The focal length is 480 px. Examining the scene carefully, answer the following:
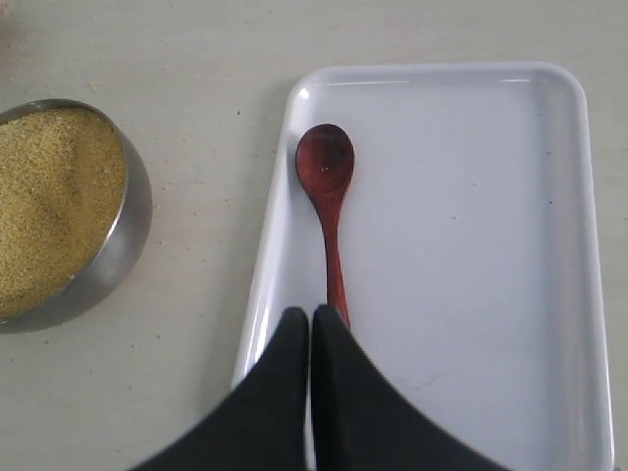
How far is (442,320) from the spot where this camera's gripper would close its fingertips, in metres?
0.183

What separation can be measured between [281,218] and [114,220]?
4.17 inches

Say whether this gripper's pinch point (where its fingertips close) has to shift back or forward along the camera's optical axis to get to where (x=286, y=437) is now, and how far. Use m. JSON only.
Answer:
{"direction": "back", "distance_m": 0.054}

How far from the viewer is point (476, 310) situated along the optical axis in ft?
0.927

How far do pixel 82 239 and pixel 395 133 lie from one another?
0.701 feet

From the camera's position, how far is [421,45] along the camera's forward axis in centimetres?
37.0

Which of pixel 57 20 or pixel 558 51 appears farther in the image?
pixel 57 20

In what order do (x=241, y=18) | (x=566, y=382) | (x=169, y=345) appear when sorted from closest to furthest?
(x=566, y=382) < (x=169, y=345) < (x=241, y=18)

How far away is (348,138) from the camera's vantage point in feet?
1.085

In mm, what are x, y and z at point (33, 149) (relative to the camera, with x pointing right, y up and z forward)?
(-182, 43, 319)

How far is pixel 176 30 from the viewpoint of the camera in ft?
1.413

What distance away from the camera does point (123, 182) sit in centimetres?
28.6

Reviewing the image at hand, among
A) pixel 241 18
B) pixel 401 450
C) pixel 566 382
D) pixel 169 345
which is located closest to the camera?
pixel 401 450

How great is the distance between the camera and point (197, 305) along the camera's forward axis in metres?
0.319

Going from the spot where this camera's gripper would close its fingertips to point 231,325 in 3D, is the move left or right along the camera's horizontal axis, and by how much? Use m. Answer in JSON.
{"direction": "left", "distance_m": 0.052}

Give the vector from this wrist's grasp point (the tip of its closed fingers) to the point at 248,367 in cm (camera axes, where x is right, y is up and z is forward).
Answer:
(-3.8, -6.0, 17.3)

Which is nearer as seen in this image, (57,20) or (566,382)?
(566,382)

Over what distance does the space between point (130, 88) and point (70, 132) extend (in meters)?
0.108

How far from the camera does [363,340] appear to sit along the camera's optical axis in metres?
0.288

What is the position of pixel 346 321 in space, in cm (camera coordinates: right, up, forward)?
(2.1, -6.4, 29.2)

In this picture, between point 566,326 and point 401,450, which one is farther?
point 566,326

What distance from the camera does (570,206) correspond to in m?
0.296

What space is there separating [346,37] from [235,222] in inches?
6.89

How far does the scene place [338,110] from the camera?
0.360 m

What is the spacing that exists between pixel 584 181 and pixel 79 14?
456 millimetres

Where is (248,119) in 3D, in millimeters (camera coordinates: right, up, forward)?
(-49, 74, 374)

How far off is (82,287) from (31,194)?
0.324ft
